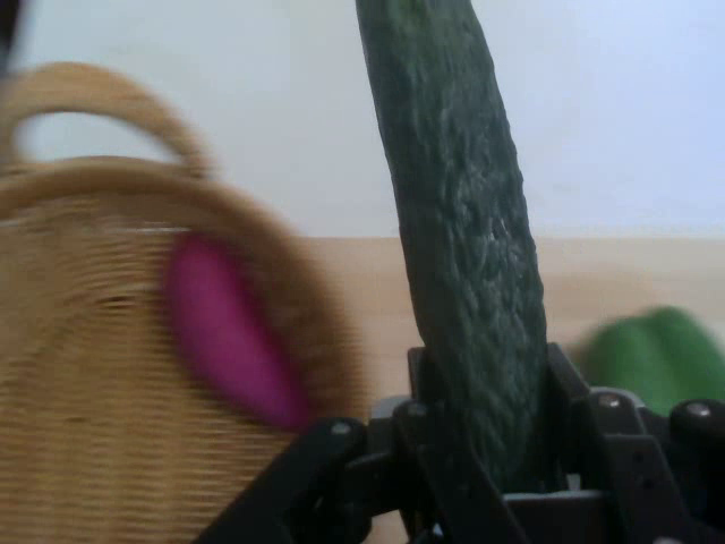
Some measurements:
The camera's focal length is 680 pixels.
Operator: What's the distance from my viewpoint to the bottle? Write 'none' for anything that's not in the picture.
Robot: none
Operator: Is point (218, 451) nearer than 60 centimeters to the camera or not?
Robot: yep
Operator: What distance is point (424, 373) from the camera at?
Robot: about 15.3 centimeters
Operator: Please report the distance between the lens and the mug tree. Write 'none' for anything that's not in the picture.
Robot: none
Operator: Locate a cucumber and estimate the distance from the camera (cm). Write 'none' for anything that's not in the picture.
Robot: (465, 260), 14.5 centimeters
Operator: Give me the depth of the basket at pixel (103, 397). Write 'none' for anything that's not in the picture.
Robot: about 33.6 centimeters
